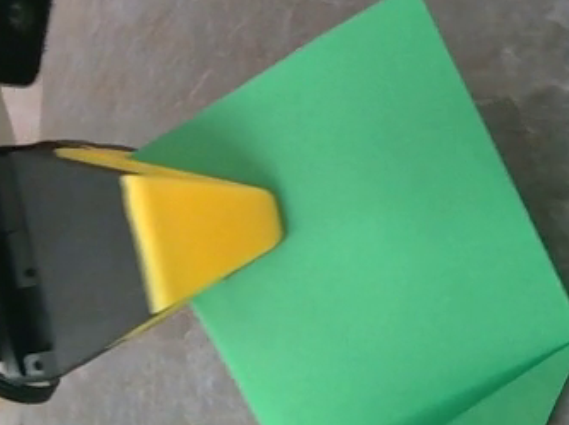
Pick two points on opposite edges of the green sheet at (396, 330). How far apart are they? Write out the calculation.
Real span ≈ 8.9 cm
Edges: (250, 402), (547, 258)
Apparent span = √((547 − 250)² + (402 − 258)²) = 330 px
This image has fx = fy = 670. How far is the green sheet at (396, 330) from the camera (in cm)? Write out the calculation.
Distance = focal length × real span / apparent span = 670 × 8.9 / 330 = 18.1 cm
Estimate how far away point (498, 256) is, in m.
0.168
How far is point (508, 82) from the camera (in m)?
0.196
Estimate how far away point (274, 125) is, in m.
0.173
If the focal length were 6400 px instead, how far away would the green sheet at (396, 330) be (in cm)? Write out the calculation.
Distance = focal length × real span / apparent span = 6400 × 8.9 / 330 = 172.6 cm
